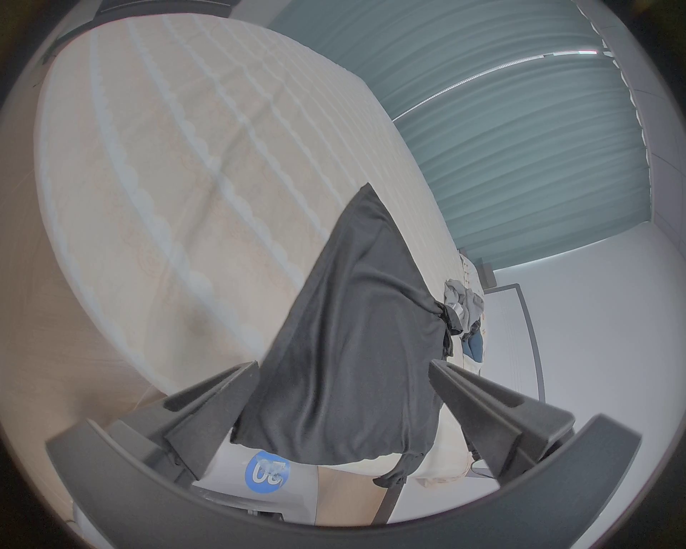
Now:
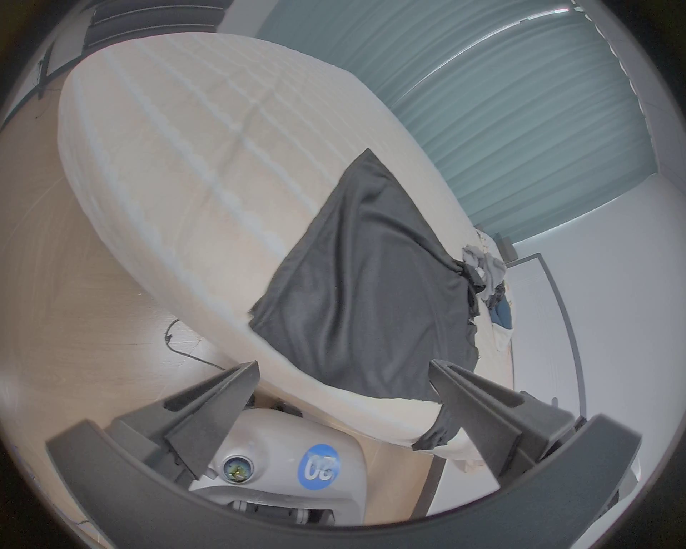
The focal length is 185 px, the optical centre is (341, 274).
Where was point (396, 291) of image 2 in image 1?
[375, 359]
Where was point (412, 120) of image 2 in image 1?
[416, 135]
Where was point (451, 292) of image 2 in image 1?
[428, 339]
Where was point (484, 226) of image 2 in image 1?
[468, 249]
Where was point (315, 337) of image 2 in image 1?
[293, 428]
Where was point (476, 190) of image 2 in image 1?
[466, 215]
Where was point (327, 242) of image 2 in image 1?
[310, 325]
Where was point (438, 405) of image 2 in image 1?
[400, 454]
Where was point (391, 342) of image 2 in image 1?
[364, 413]
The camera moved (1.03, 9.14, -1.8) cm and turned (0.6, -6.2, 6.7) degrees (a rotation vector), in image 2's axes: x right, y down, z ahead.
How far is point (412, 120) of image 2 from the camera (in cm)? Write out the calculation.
Same point in image 1: (416, 135)
Lens distortion: too large to triangulate
Depth by eye ≈ 117.2 cm
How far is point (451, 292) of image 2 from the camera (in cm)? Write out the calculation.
Same point in image 1: (428, 339)
Lens distortion: too large to triangulate
Depth by eye ≈ 40.6 cm
